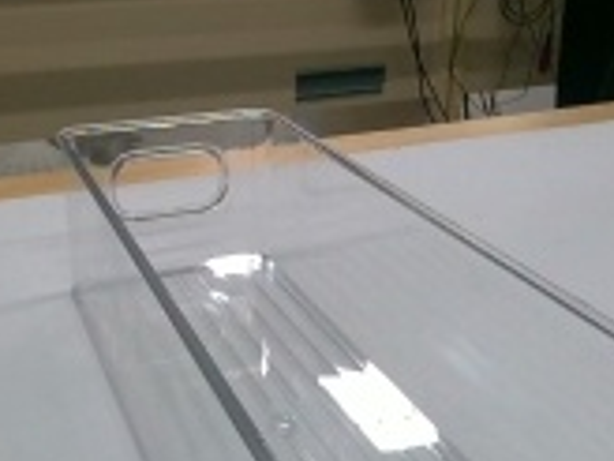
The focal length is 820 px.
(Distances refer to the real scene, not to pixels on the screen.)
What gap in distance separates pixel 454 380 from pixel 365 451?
3.7 centimetres

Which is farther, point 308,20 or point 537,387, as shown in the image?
point 308,20

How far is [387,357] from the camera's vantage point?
11.84 inches

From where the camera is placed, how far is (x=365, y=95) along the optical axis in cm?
177.1

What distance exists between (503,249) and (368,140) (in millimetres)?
242

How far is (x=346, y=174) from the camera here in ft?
0.99

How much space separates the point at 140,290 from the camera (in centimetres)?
22.1

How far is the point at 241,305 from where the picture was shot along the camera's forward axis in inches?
13.66

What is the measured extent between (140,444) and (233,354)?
6.2cm

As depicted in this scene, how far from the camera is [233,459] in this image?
17.2 cm

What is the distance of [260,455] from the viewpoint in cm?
15.1

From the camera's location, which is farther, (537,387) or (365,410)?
(365,410)

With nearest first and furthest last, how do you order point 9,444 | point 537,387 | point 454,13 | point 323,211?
point 537,387, point 9,444, point 323,211, point 454,13

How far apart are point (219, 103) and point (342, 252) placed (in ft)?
4.45

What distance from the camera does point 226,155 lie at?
1.152ft

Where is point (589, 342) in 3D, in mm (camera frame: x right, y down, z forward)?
(68, 27, 207)

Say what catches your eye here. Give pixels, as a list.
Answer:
- clear bin (380, 395)

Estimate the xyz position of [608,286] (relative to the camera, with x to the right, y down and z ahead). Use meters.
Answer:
(0.136, 0.025, 0.386)
